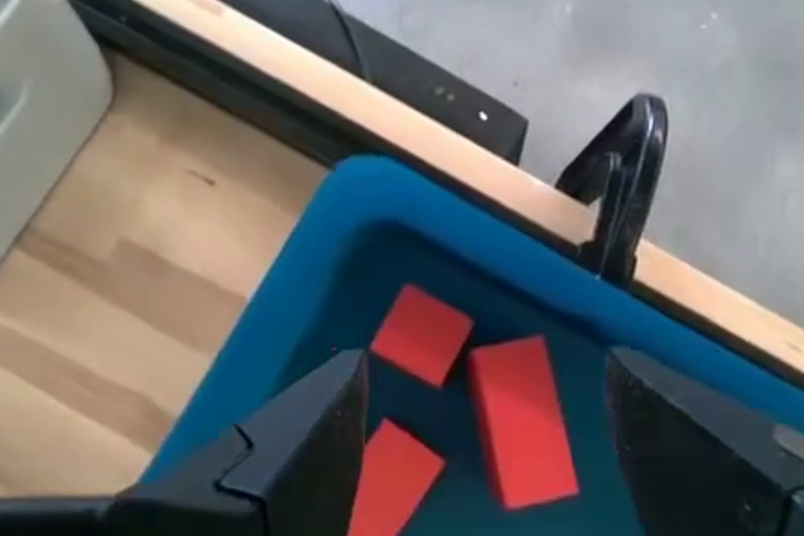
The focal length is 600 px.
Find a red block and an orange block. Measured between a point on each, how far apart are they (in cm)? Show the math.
Red block: pixel (524, 435), depth ≈ 22.7 cm
Orange block: pixel (421, 334), depth ≈ 23.4 cm
Gap in the image plane ≈ 5.5 cm
Depth gap = 23.4 − 22.7 = 0.7 cm
Straight-line distance = √(gap in the image plane² + depth gap²) = √(5.5² + 0.7²) = 5.5 cm
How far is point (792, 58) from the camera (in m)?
1.277
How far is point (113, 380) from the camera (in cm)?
25.2
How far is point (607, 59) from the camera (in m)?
1.240
